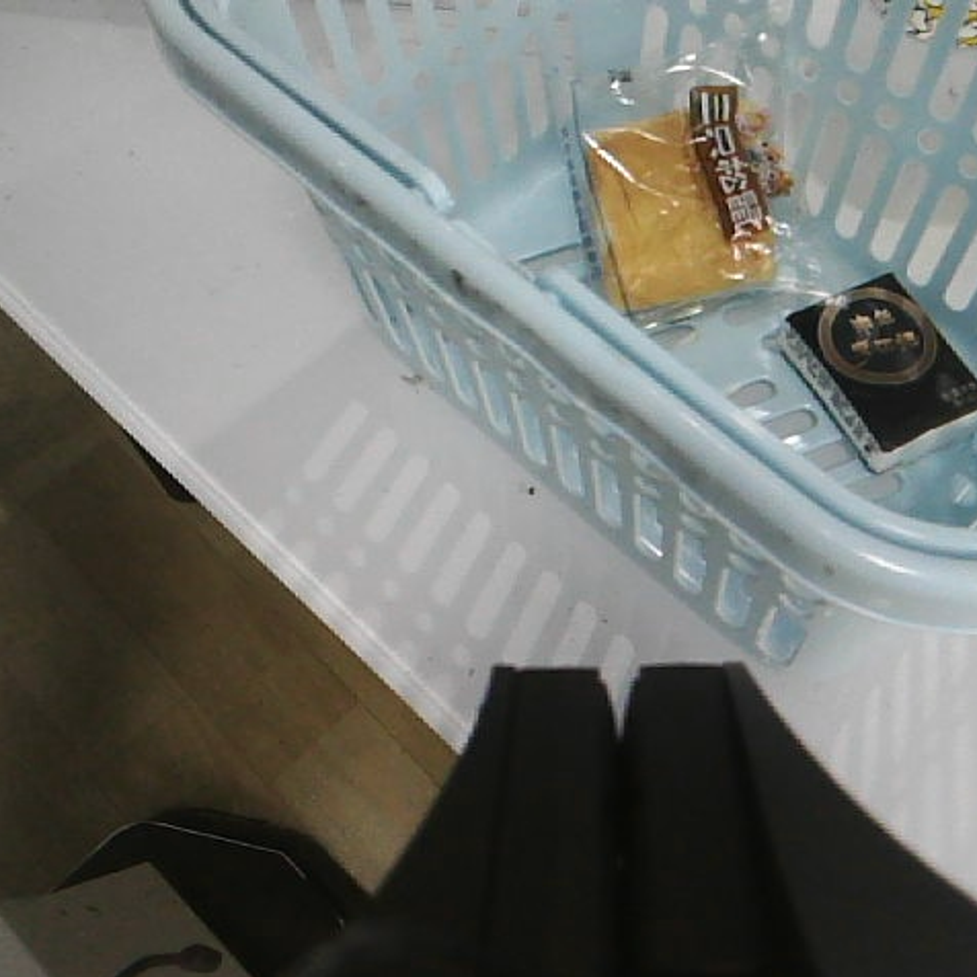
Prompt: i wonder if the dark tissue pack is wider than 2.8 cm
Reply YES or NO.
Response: YES

